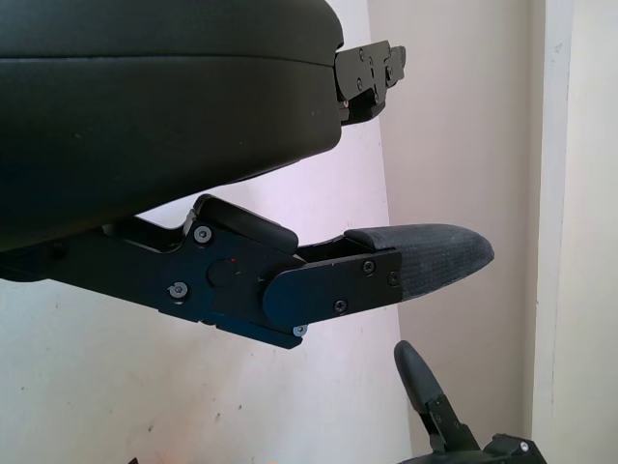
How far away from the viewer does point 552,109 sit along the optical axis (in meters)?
0.403

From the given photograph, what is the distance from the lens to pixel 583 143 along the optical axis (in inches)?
17.56

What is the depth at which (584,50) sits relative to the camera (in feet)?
1.343
